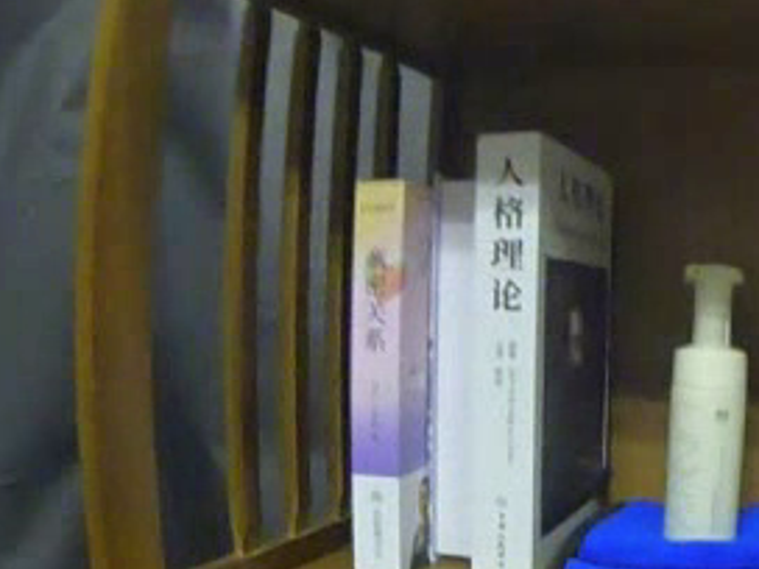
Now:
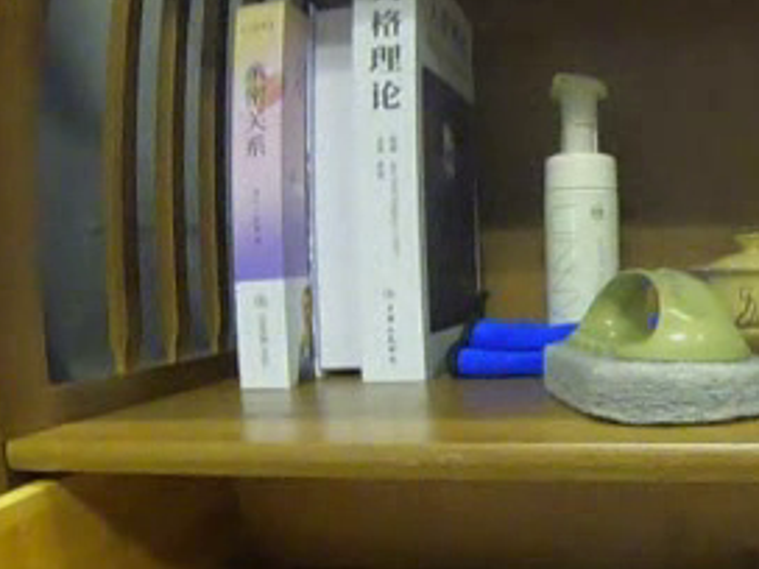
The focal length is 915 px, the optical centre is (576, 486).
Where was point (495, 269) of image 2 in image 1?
[622, 438]
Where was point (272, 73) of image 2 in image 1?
[392, 262]
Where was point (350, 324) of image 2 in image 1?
[464, 522]
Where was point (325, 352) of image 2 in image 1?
[439, 540]
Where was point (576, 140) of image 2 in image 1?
[707, 332]
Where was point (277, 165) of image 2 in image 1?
[397, 359]
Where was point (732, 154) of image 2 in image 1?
out of view
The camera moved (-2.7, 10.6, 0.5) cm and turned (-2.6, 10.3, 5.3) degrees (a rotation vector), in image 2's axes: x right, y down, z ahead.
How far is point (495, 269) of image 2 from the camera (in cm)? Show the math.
In image 1: (622, 438)
Lens distortion: too large to triangulate
Estimated depth: about 61.8 cm
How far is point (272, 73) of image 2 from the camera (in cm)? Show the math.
In image 1: (392, 262)
Lens distortion: too large to triangulate
Estimated depth: about 41.0 cm
